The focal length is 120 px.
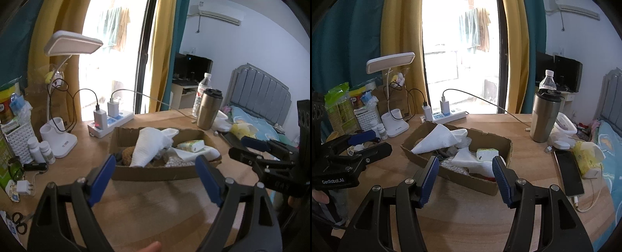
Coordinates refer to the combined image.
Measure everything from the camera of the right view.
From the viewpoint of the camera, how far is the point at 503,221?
0.550ft

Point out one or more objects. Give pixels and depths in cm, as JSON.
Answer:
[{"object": "glossy plastic-wrapped green tissue pack", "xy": [487, 154], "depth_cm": 24.3}, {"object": "cylindrical steel tumbler", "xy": [543, 118], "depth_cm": 29.9}, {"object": "dimpled white paper towel", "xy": [438, 140], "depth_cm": 27.1}]

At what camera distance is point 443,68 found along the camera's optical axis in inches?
68.15

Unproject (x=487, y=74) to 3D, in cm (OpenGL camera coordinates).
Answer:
(33.3, 76.4, -163.4)

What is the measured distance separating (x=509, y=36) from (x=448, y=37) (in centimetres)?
112.5

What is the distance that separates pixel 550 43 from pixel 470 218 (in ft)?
7.340

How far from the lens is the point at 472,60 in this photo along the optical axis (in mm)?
1550

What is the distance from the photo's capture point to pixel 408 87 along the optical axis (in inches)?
22.30

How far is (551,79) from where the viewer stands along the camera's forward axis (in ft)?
1.075

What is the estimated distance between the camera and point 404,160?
31.7cm

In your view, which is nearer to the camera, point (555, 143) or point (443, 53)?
point (555, 143)

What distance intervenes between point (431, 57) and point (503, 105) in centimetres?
132.1

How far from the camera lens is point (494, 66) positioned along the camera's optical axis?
4.896 feet

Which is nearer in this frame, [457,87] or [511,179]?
[511,179]

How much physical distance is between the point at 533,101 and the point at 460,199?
3.834ft

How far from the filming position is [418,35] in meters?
0.432

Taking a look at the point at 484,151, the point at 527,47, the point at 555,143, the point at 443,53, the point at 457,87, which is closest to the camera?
the point at 484,151

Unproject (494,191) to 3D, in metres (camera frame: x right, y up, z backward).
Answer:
(0.055, -0.124, -0.203)
